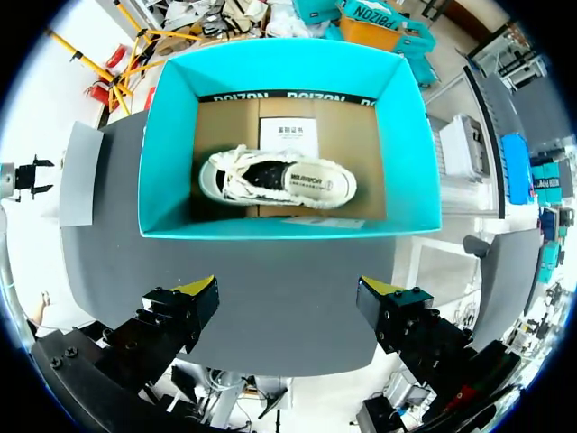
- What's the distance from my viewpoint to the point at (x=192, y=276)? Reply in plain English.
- I'd say 0.347 m.
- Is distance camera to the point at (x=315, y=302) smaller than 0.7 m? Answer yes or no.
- Yes.
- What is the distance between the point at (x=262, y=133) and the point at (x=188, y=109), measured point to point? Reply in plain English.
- My estimate is 0.162 m.
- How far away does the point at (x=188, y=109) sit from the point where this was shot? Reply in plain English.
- 0.295 m, roughly.
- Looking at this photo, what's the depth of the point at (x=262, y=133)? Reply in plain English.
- Close to 0.344 m.
